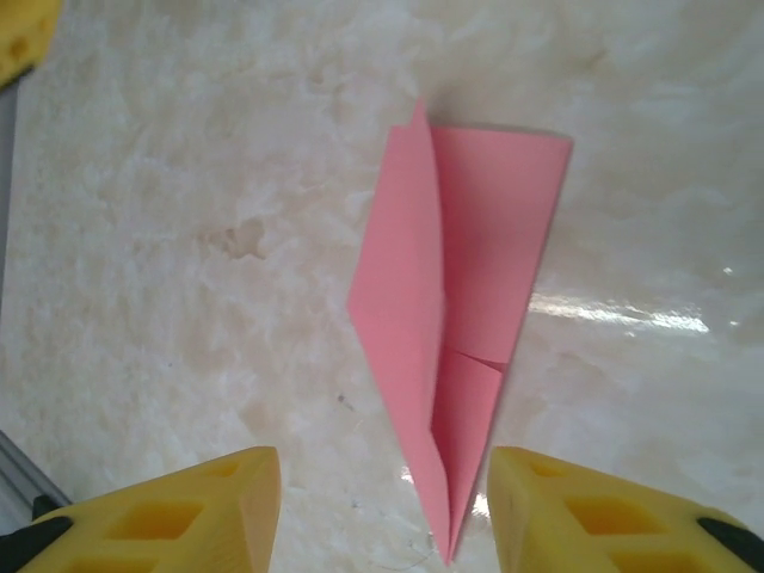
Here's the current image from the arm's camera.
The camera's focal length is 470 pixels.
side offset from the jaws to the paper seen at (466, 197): Right by 38 millimeters.
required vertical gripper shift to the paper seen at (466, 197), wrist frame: Up by 18 millimeters.
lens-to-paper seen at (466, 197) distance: 213 millimeters.
